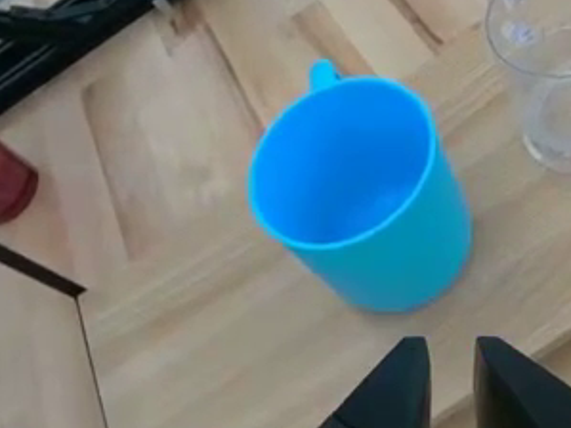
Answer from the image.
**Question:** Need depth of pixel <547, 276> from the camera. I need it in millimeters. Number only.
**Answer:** 292

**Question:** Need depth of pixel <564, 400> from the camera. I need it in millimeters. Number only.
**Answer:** 74

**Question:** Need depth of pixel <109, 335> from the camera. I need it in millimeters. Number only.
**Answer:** 407

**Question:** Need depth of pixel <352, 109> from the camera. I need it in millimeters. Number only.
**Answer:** 302

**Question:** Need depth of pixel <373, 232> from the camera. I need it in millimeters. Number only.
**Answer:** 245

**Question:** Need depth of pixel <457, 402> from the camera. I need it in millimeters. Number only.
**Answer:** 284

